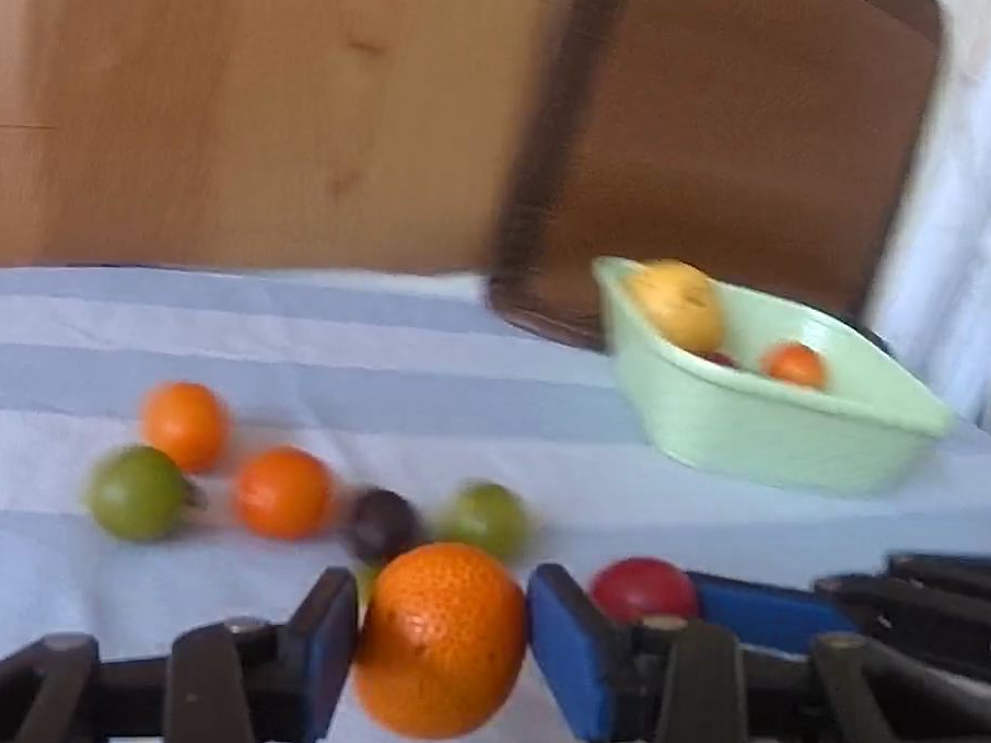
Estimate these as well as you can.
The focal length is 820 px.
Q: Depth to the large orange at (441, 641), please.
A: 13.7 cm
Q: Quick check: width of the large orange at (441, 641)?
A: 2.9 cm
